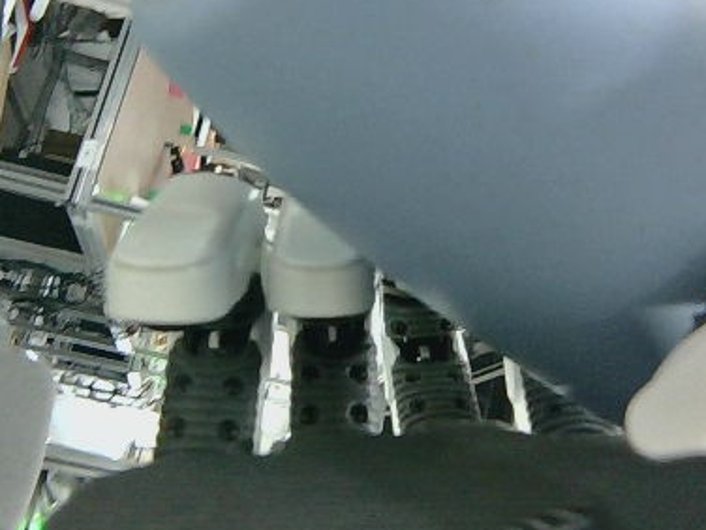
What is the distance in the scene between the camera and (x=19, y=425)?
1.779 m

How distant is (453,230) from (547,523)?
0.036 meters

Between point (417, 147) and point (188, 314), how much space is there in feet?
0.193

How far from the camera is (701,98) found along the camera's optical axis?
0.096 meters

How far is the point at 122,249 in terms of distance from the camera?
144 millimetres

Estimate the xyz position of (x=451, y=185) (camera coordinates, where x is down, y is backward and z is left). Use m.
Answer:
(-0.009, -0.101, -0.011)

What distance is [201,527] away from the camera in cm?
9.3

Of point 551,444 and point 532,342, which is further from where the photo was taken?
point 532,342

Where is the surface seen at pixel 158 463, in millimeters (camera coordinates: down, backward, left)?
(23, -106, 23)

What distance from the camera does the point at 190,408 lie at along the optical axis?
155 millimetres

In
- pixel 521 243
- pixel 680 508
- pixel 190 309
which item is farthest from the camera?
pixel 190 309

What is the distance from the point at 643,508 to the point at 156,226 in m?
0.092

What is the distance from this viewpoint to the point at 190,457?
0.102m

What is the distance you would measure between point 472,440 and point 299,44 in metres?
0.050

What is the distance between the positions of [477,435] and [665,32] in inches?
2.00

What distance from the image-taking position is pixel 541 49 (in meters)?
0.091

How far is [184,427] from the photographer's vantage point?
15.6 centimetres

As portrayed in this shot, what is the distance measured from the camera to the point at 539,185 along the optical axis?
99 millimetres

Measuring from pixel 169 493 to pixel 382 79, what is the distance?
5.2cm

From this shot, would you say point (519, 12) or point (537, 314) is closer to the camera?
point (519, 12)

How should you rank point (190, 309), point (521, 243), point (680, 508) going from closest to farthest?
point (680, 508) < point (521, 243) < point (190, 309)

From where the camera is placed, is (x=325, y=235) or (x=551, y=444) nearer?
(x=551, y=444)

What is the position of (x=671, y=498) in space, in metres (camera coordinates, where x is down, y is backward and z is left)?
(0.022, -0.082, -0.030)
